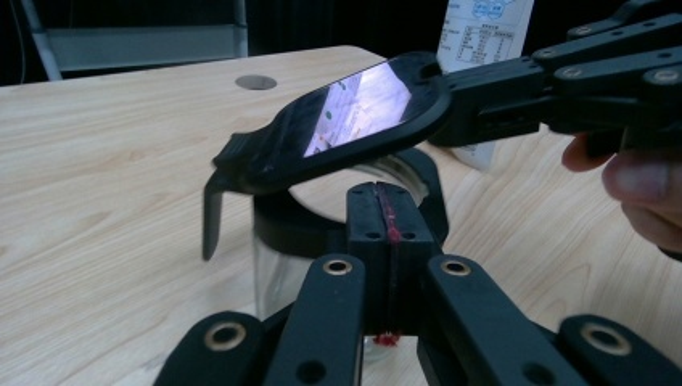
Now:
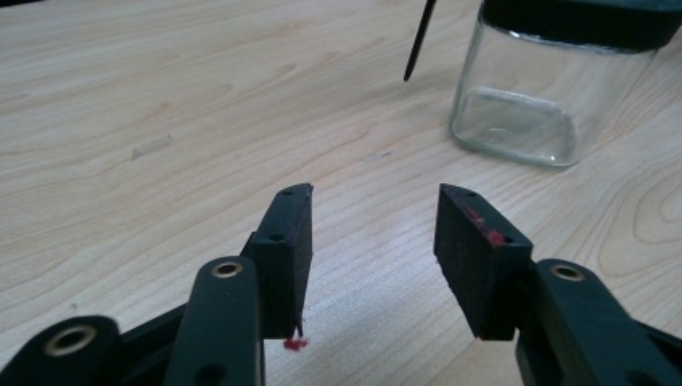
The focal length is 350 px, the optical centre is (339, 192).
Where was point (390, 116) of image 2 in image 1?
[201, 288]
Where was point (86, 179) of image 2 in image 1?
out of view
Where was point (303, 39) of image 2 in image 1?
[133, 174]
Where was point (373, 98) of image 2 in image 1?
[190, 261]
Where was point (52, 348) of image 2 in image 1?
on the gripper
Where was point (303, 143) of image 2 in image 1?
[72, 344]
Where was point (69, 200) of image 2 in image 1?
out of view
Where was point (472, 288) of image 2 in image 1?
on the gripper
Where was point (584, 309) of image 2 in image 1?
on the gripper
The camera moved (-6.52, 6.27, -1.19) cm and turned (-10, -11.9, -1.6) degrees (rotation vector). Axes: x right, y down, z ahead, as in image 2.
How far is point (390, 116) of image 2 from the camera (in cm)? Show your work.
Match in image 1: (201, 288)
Lens distortion: small
Corrected for the turn = (201, 288) rotated by (10, 11.9, 1.6) degrees = (281, 218)
Shift in x = 281 - 390 = -109 px
Pixels from centre = 281 - 339 = -58 px
Depth = (focal length × move right - pixels from centre × move ahead) / shift = (350 × (-6.52) - (-58) × (-1.19)) / (-109) = (-2282 - 69.02) / (-109) = -2351.02 / (-109) = 21.6 cm
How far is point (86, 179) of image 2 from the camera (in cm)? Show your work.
Match in image 1: out of view, so can't triangulate
Depth by eye ≈ 17.6 cm
